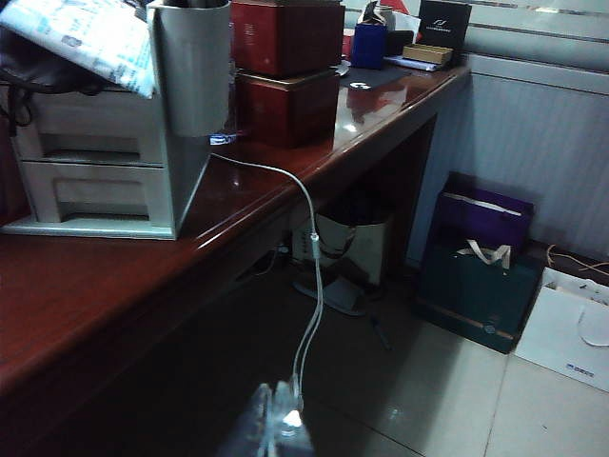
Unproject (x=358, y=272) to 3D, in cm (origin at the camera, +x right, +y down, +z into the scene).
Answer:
(16.8, 15.9, 150.6)

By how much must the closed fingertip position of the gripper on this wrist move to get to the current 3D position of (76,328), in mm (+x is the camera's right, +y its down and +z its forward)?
(-148, 31, 197)

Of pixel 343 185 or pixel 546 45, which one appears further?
pixel 546 45

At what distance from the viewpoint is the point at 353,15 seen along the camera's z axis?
53.54 inches

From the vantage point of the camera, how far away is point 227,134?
633 mm

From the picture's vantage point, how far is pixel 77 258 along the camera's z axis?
357 mm

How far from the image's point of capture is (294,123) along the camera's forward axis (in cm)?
59.6

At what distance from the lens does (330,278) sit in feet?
5.053

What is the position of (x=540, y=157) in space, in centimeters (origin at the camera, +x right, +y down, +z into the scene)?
(68.9, -20.7, 129.9)

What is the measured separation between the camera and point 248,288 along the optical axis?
153.2 centimetres

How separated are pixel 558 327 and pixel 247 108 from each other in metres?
1.121

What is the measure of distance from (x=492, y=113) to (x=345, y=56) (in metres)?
0.480

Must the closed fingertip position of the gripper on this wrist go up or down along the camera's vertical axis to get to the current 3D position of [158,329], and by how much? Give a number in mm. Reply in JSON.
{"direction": "down", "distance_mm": 47}

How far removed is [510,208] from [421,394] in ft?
2.023

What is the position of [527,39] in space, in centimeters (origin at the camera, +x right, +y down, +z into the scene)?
(61.4, -52.9, 122.6)

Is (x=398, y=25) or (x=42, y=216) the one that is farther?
(x=398, y=25)

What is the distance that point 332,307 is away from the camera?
4.828 ft

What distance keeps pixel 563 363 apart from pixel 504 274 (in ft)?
1.032

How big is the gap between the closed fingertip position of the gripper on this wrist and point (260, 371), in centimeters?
119.6

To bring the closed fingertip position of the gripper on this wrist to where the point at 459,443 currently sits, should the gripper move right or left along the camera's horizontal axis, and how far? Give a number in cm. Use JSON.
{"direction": "right", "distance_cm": 37.7}

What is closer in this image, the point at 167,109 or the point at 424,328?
the point at 167,109

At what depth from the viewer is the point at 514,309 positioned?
129.1cm

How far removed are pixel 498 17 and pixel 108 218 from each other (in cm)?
125.6

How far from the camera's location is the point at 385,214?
4.714ft

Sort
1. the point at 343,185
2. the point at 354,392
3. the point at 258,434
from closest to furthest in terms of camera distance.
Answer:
the point at 258,434 < the point at 343,185 < the point at 354,392

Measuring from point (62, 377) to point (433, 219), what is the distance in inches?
50.27

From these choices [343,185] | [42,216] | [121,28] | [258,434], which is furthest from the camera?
[343,185]
